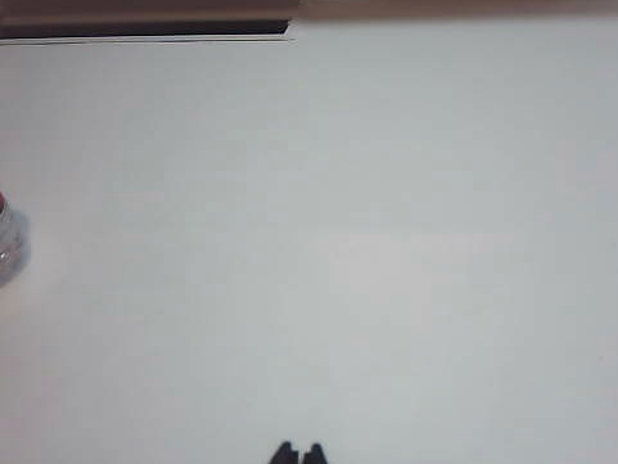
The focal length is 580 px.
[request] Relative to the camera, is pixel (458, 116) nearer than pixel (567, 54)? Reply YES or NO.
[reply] YES
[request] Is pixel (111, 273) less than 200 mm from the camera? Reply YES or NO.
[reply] NO
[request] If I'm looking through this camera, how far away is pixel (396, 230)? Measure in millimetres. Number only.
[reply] 335
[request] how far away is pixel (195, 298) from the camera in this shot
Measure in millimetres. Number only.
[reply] 306
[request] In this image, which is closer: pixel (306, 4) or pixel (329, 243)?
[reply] pixel (329, 243)
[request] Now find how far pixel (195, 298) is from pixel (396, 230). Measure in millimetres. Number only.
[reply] 117
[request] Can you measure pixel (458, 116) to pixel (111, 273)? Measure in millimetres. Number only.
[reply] 272
